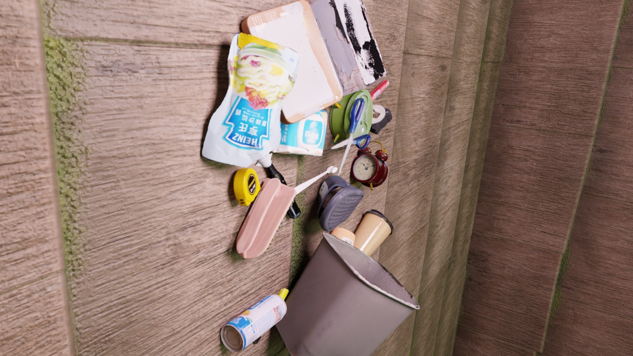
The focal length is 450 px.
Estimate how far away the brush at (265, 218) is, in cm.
78.7
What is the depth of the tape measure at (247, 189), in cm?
75.5
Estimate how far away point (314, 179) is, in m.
0.957
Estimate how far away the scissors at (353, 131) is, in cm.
96.0
